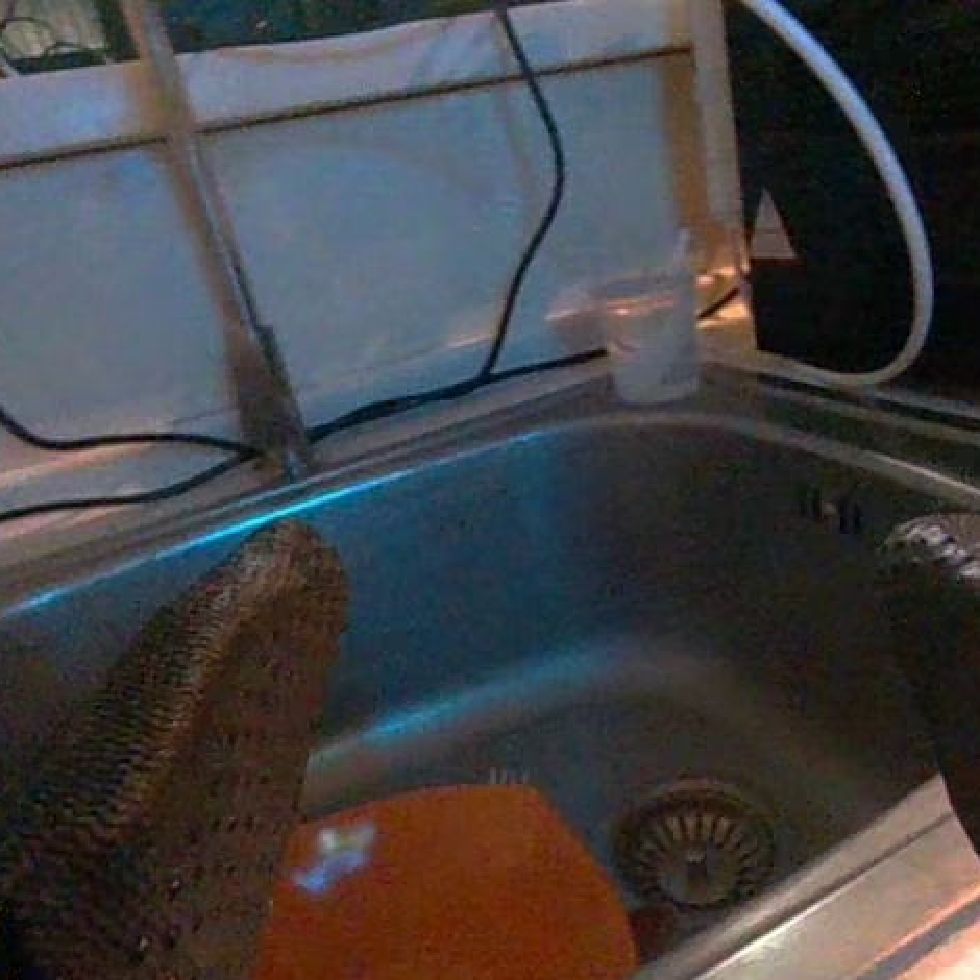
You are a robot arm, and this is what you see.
If a lamp at the camera lit two equally pale objects, which would get less light, the round metal drain strainer near 695,849 or the white hose near 839,88? The round metal drain strainer.
Pulling a blind down over this picture from the top, which disappears first: the round metal drain strainer near 695,849 or the white hose near 839,88? The white hose.
